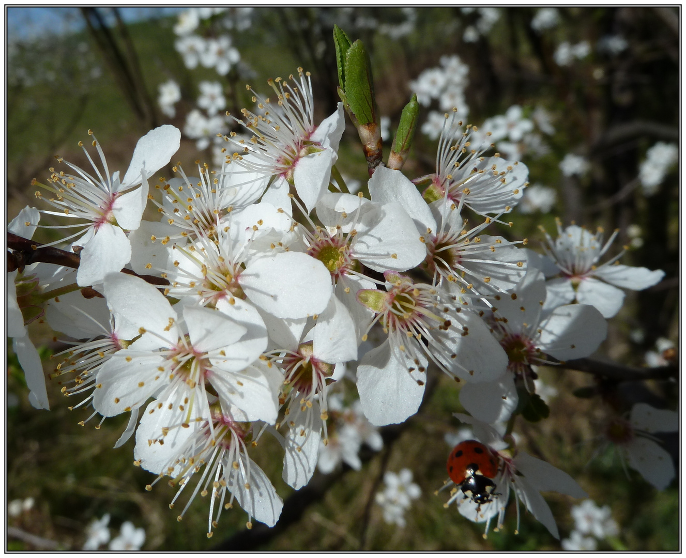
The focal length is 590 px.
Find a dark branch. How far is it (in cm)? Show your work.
Location: (55, 257)
Edge pixels: (6, 246), (169, 281)
Span in the image = √((169 - 6)² + (281 - 246)²) = 167 px
True span ≈ 1.7 cm
Depth = focal length · true span / span in the image = 590 · 1.7 / 167 = 6.0 cm
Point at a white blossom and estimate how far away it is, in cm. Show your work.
Location: (109, 202)
Edge pixels: (76, 278), (167, 124)
Span in the image = √((167 - 76)² + (278 - 124)²) = 179 px
True span ≈ 2.0 cm
Depth = focal length · true span / span in the image = 590 · 2.0 / 179 = 6.6 cm
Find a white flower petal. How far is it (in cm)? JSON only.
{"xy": [287, 284], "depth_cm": 5.7}
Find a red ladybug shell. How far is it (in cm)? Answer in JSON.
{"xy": [471, 459], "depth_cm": 7.1}
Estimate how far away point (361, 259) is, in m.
0.06
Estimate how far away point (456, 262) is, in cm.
6.4
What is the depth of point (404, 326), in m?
0.06
